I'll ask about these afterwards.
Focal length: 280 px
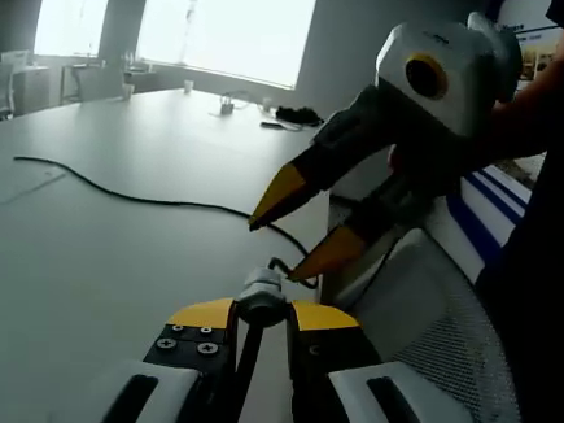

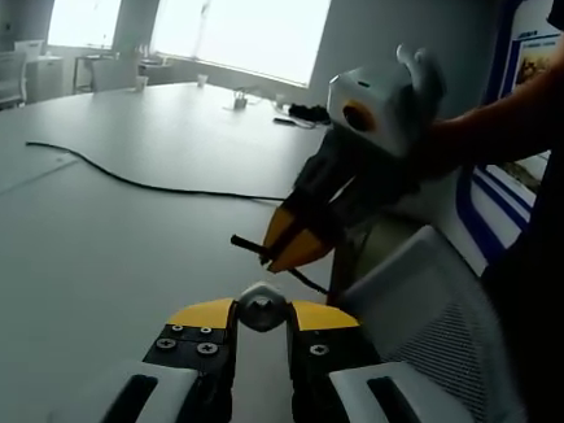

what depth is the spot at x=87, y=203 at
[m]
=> 0.39
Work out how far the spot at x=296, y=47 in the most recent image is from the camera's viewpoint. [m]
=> 2.21
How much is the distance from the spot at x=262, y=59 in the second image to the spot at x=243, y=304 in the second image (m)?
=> 2.68
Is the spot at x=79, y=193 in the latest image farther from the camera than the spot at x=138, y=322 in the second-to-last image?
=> Yes
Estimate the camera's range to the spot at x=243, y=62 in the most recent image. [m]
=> 2.41
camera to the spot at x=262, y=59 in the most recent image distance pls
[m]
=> 2.34
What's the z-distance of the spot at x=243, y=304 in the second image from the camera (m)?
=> 0.12
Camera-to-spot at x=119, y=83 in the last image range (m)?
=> 1.23
